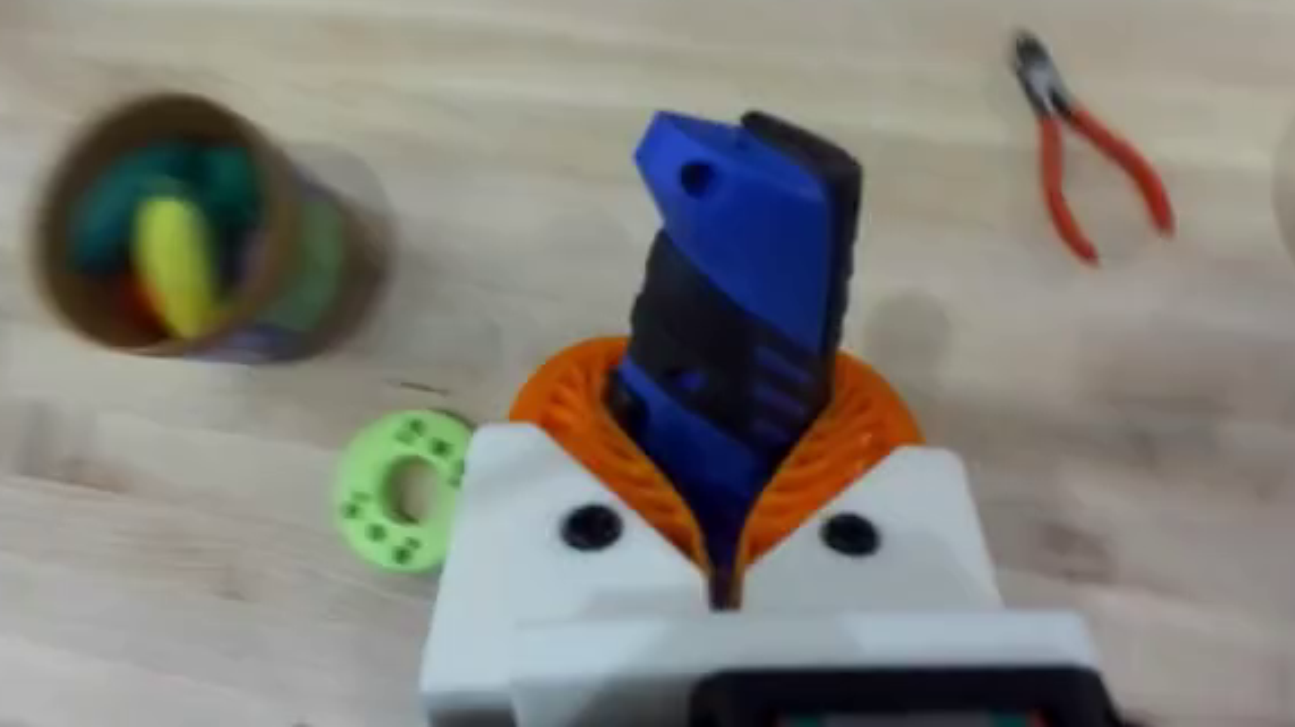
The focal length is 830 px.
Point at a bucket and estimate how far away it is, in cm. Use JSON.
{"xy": [295, 304], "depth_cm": 44.8}
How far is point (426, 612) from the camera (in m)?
0.467
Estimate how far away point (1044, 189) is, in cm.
47.1
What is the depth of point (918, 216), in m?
0.477
